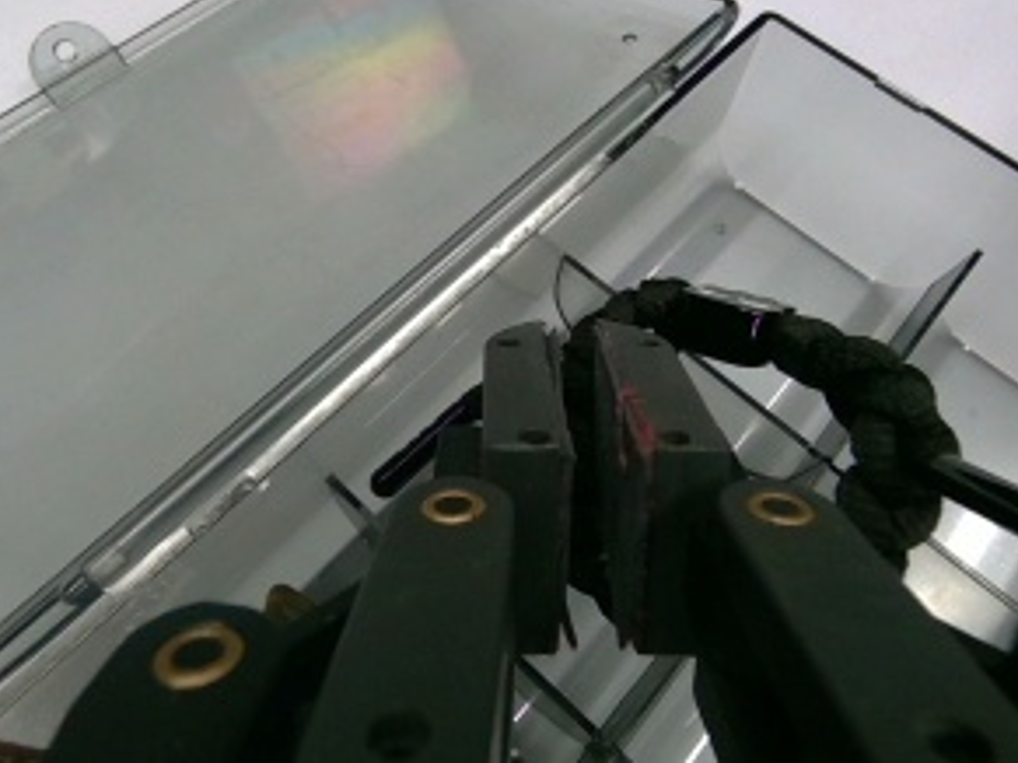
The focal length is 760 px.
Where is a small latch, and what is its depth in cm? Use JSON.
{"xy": [78, 61], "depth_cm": 18.9}
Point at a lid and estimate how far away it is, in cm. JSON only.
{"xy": [71, 327], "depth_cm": 15.7}
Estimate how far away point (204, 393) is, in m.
0.152
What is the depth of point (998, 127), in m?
0.200
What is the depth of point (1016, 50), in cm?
21.4
